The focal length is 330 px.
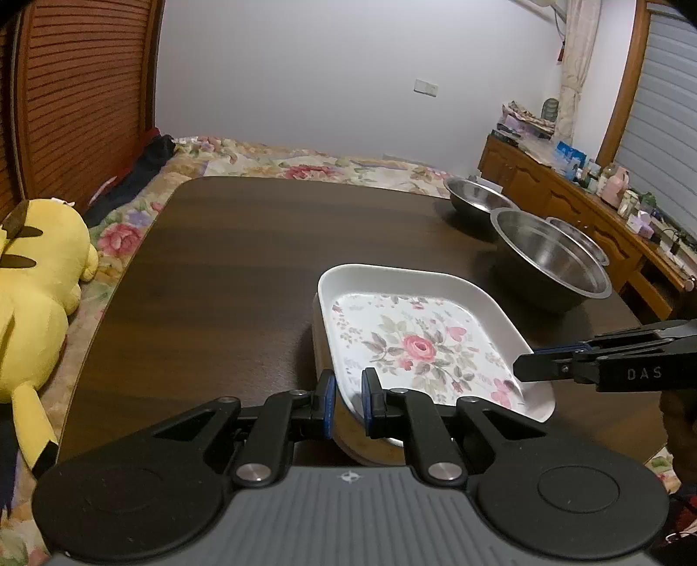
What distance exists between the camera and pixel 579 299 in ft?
0.890

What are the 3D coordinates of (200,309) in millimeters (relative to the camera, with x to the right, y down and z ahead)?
(-118, 6, 232)

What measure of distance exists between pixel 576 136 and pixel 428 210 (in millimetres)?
2118

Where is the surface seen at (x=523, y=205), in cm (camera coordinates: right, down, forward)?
(106.8, -60.4, 176.6)

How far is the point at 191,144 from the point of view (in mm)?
1098

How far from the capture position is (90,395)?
0.155 meters

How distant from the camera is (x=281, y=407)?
0.305ft

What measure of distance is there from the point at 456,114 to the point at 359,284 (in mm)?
2291

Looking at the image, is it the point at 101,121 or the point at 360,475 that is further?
the point at 101,121

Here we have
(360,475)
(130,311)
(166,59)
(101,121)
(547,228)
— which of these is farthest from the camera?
(166,59)

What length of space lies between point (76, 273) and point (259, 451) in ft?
2.072

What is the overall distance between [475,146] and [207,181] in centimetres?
229.1

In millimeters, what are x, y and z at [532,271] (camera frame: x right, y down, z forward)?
(175, -30, 280)

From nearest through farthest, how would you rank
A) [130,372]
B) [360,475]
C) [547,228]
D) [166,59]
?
1. [360,475]
2. [130,372]
3. [547,228]
4. [166,59]

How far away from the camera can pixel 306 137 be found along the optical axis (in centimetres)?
195.5

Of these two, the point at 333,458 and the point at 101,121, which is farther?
the point at 101,121

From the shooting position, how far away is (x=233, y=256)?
0.289 metres

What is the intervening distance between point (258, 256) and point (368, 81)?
2016 millimetres

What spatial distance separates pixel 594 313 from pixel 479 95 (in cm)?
220.2

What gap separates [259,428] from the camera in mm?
79

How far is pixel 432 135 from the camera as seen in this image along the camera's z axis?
6.724 feet

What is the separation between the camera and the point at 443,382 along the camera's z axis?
19.1 centimetres

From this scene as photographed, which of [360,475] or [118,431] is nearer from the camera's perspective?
[360,475]
